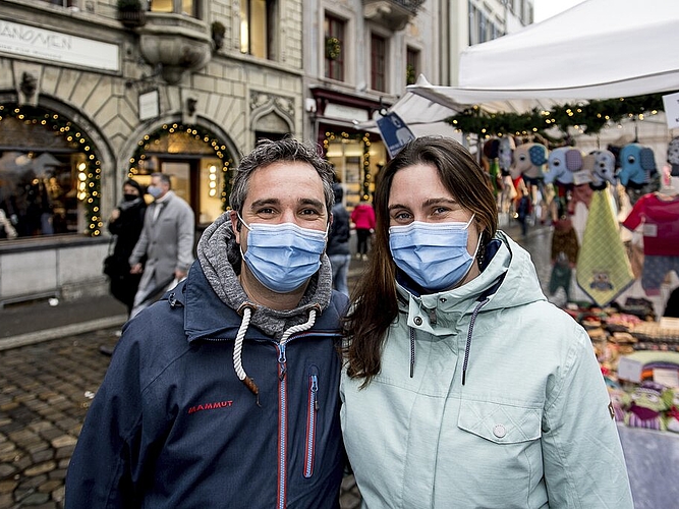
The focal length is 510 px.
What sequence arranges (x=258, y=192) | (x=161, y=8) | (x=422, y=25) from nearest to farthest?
1. (x=258, y=192)
2. (x=161, y=8)
3. (x=422, y=25)

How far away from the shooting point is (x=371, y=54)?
1763 centimetres

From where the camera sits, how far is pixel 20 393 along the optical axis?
4971 mm

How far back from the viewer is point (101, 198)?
995cm

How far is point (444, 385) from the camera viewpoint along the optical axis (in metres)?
1.45

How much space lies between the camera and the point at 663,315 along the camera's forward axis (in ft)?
15.4

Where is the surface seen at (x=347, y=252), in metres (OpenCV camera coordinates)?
(0.12, -0.02, 7.57)

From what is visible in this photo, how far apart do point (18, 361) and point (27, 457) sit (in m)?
2.64

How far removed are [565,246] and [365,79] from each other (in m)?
12.8

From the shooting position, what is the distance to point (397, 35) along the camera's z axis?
18302mm

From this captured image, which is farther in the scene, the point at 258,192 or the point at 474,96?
the point at 474,96

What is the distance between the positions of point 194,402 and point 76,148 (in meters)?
9.85

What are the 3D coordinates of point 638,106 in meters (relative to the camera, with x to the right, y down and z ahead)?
(2.31, -1.15, 3.88)

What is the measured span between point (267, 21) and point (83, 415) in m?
12.5

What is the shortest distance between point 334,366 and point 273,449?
32cm

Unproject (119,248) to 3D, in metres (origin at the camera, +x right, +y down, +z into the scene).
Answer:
(-2.67, -0.07, 6.18)

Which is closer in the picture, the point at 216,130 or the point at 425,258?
the point at 425,258

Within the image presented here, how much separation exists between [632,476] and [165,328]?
2.60 metres

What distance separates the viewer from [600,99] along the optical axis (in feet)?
13.1

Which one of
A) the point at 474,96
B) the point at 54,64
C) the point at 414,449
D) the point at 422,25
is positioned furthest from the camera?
the point at 422,25

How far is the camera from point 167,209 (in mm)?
5929

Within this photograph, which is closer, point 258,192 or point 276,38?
point 258,192

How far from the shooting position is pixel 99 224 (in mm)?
9969
